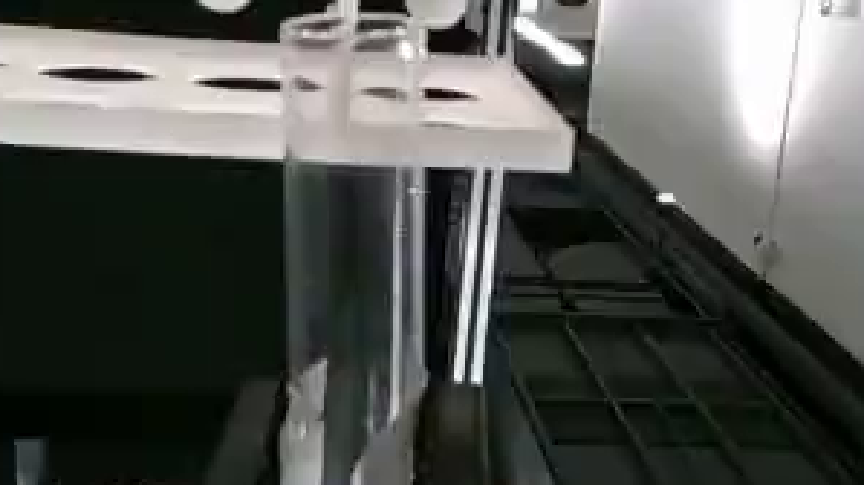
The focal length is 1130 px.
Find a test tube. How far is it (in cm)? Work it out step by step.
Position in the image: (351, 70)
Edges: (290, 384), (420, 385)
Size in the image = sqrt((420 - 290)**2 + (385 - 384)**2) = 130 px
Actual size ~ 1.6 cm
Depth = focal length * actual size / size in the image = 1130 * 1.6 / 130 = 13.9 cm
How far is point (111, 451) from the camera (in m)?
1.46
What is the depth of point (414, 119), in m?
0.14
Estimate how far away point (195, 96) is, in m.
0.17
